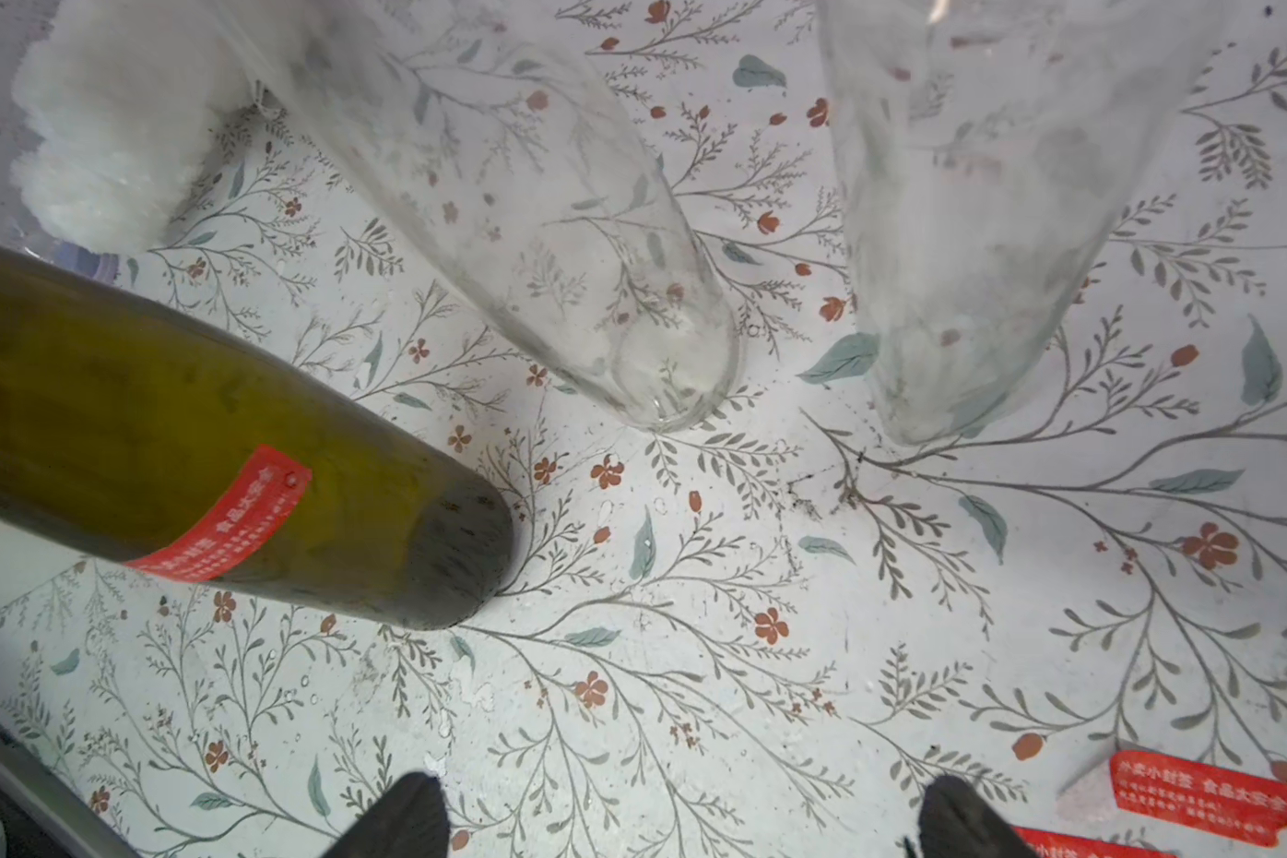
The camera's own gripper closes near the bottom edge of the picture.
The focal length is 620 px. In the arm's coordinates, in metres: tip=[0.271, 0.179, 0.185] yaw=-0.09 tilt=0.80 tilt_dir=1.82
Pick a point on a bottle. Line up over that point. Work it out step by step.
Bottle: at (9, 383)
Where the gripper would land: (823, 715)
Offset right in the image ≈ -0.165 m
Offset up in the image ≈ 0.079 m
Image right, in the arm's axes = (cos(yaw), sin(yaw)) = (cos(-0.09), sin(-0.09)) = (0.996, -0.090)
Image up, in the arm's axes = (-sin(yaw), cos(yaw)) = (0.090, 0.996)
Move = offset right × image right + offset up × image up = -0.165 × (0.996, -0.090) + 0.079 × (0.090, 0.996) = (-0.157, 0.094) m
New position = tip + move = (0.271, 0.179) + (-0.157, 0.094) = (0.114, 0.273) m
Length of the move = √((-0.157)² + 0.094²) = 0.183 m
Already lined up (within 0.02 m)? 0.183 ≥ 0.02, so no
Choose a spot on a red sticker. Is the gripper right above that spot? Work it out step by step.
Red sticker: at (1238, 805)
Where the gripper would land: (823, 715)
Offset right in the image ≈ 0.137 m
Offset up in the image ≈ -0.022 m
Image right, in the arm's axes = (cos(yaw), sin(yaw)) = (cos(-0.09), sin(-0.09)) = (0.996, -0.090)
Image up, in the arm's axes = (-sin(yaw), cos(yaw)) = (0.090, 0.996)
Move = offset right × image right + offset up × image up = 0.137 × (0.996, -0.090) + (-0.022) × (0.090, 0.996) = (0.134, -0.034) m
New position = tip + move = (0.271, 0.179) + (0.134, -0.034) = (0.405, 0.145) m
Length of the move = √(0.134² + (-0.034)²) = 0.138 m
Lined up (within 0.02 m)? 0.138 ≥ 0.02, so no
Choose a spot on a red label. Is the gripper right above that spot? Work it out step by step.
Red label: at (261, 498)
Where the gripper would land: (823, 715)
Offset right in the image ≈ -0.151 m
Offset up in the image ≈ 0.064 m
Image right, in the arm's axes = (cos(yaw), sin(yaw)) = (cos(-0.09), sin(-0.09)) = (0.996, -0.090)
Image up, in the arm's axes = (-sin(yaw), cos(yaw)) = (0.090, 0.996)
Move = offset right × image right + offset up × image up = -0.151 × (0.996, -0.090) + 0.064 × (0.090, 0.996) = (-0.145, 0.077) m
New position = tip + move = (0.271, 0.179) + (-0.145, 0.077) = (0.126, 0.256) m
Length of the move = √((-0.145)² + 0.077²) = 0.164 m
Lined up (within 0.02 m)? 0.164 ≥ 0.02, so no
